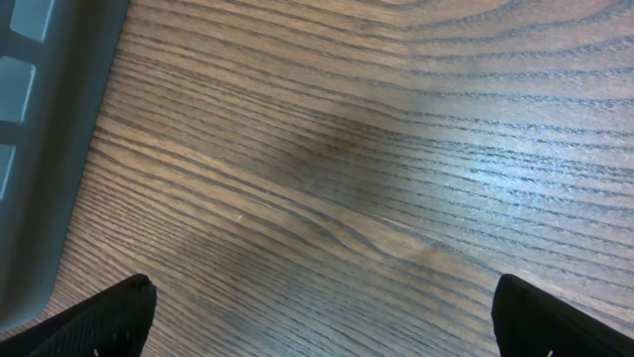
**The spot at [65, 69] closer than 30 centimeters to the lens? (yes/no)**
Yes.

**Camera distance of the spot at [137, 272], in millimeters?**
Roughly 181 millimeters from the viewpoint.

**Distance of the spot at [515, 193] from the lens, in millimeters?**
Depth: 136 millimeters.

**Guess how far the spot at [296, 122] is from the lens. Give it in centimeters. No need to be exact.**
About 16 centimeters from the camera.

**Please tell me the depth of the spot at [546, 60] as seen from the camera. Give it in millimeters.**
Its depth is about 135 millimeters.

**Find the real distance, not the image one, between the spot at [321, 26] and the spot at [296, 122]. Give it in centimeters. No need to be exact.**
~5 centimeters

